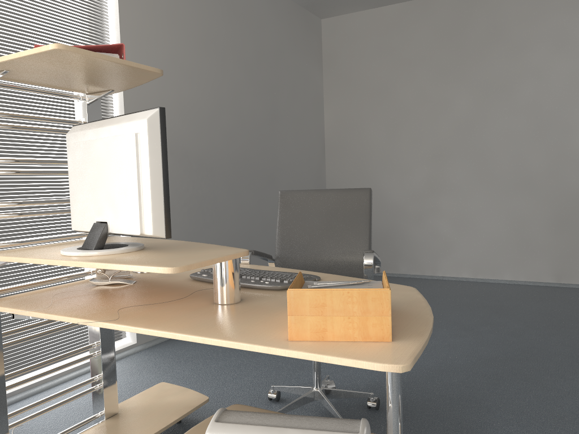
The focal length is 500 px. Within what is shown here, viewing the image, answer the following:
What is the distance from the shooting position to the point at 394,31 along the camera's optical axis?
5.46 metres

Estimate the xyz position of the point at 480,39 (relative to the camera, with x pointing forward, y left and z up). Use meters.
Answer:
(5.06, -1.92, 1.79)

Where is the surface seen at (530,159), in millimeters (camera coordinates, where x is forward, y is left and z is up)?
(4918, -2360, 563)

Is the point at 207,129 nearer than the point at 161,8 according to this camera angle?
No

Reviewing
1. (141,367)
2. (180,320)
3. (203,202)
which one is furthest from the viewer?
(203,202)

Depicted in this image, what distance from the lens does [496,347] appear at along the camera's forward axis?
319cm

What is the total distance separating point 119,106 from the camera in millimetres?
3273

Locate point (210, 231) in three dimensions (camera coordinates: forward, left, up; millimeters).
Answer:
(4050, 637, -121)

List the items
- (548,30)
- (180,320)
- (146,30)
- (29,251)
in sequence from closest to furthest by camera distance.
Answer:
(180,320), (29,251), (146,30), (548,30)

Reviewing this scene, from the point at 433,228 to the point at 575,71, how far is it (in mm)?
1993

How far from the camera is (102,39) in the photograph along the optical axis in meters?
3.18

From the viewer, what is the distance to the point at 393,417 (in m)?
1.34

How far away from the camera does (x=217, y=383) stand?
2.74 meters

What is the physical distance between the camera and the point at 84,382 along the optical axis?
201cm

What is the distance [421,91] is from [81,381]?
4278mm

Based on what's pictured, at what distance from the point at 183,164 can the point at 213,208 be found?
49 cm

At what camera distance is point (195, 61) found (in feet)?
12.7

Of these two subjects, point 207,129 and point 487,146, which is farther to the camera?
point 487,146

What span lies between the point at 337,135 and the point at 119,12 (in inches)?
124

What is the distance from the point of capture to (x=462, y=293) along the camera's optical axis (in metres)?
4.70

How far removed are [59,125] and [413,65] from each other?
12.5 feet

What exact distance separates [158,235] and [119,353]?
6.89 ft

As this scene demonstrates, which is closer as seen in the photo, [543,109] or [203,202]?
[203,202]
